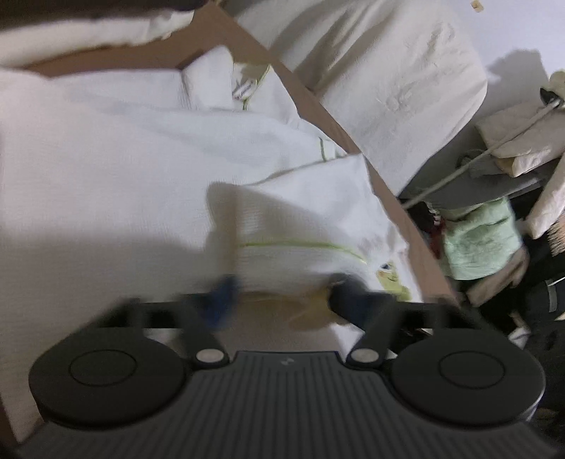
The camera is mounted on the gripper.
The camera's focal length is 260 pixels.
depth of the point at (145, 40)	22.1 cm
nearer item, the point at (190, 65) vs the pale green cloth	the point at (190, 65)
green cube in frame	no
